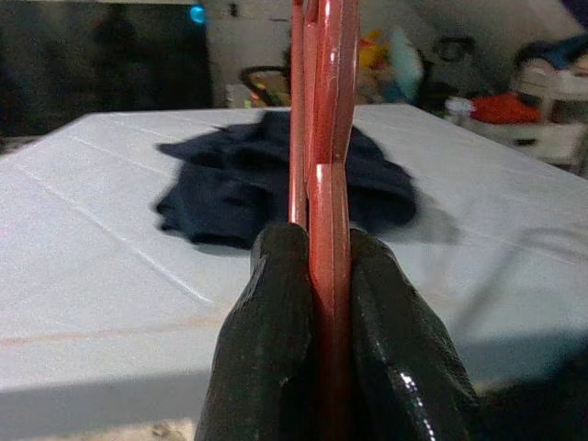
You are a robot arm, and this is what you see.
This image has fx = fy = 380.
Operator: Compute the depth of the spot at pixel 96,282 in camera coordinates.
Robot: Around 269 mm
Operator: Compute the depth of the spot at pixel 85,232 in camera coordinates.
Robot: Around 337 mm
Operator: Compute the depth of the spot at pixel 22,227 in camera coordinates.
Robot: Around 348 mm
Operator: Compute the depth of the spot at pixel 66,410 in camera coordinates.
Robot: Around 191 mm
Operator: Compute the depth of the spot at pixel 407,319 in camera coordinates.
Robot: Around 61 mm
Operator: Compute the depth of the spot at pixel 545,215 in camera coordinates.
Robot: Around 392 mm
